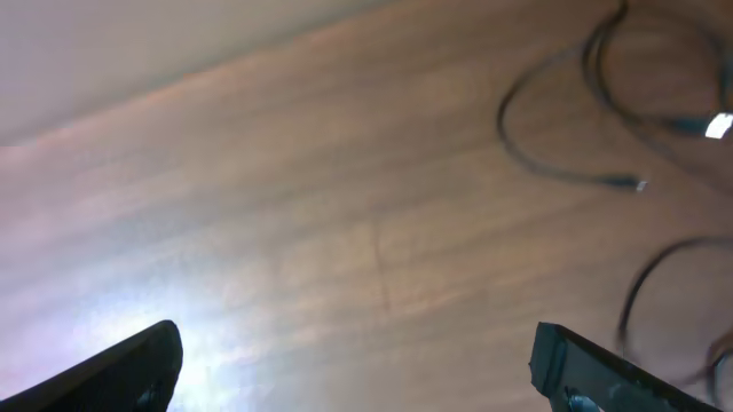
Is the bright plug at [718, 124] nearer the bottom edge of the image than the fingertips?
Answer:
no
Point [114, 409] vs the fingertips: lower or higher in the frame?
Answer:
lower
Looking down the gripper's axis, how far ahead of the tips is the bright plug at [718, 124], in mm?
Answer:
278
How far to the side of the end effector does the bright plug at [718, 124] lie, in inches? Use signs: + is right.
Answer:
+13.1
